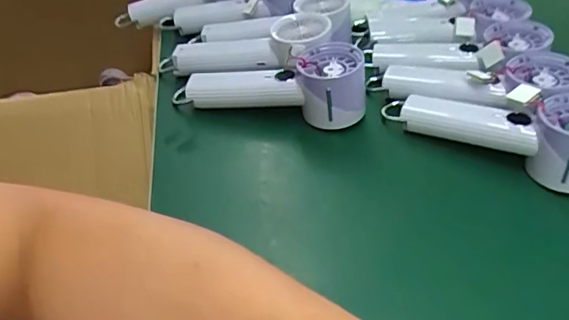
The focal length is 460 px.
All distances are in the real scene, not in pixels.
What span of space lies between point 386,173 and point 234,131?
0.16 m

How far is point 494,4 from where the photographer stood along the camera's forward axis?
0.52 meters

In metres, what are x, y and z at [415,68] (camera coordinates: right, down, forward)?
(0.137, -0.096, 0.483)

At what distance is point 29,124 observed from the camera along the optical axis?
20.87 inches

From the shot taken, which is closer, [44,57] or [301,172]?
[301,172]

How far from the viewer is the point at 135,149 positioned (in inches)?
20.80

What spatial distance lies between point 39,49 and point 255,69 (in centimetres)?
58.1

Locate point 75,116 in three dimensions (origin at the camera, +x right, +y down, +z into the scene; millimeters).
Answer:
(-232, -49, 514)

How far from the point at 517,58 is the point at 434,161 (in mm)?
128

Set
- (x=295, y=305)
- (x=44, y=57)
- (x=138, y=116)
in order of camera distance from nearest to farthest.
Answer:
(x=295, y=305), (x=138, y=116), (x=44, y=57)

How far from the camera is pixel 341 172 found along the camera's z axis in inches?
16.37

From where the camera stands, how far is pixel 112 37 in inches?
25.42

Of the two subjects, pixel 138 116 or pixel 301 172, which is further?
pixel 138 116

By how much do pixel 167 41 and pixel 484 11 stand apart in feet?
1.27

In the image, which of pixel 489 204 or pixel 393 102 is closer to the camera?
pixel 489 204

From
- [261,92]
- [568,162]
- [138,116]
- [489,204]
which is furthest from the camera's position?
[138,116]

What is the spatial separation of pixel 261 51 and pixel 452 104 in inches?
7.86

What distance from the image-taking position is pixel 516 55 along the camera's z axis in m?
0.44

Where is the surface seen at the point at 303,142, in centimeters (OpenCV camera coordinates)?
(1.8, -1.7, 45.0)

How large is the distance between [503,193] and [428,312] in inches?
4.82

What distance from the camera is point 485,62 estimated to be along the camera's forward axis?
451 millimetres

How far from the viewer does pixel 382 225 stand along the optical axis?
39.7 centimetres

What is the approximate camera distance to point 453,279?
39.6 cm
